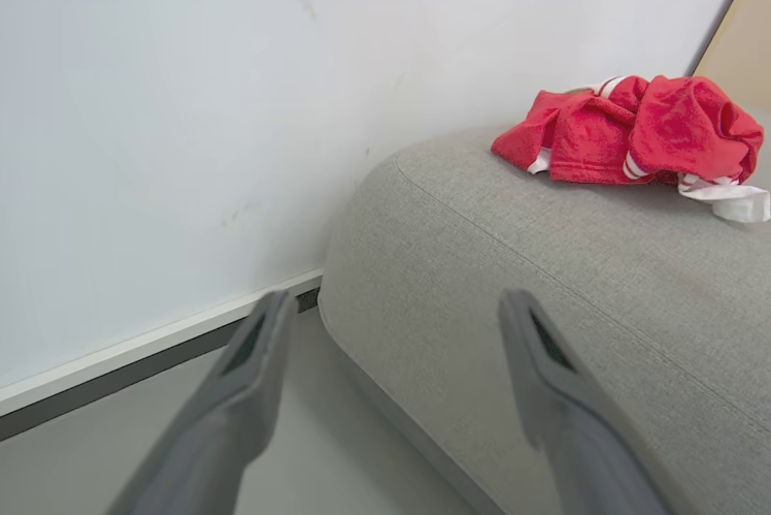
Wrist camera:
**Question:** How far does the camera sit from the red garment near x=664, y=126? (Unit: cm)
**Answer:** about 45.1 cm

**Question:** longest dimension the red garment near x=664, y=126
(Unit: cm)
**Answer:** about 22.6 cm

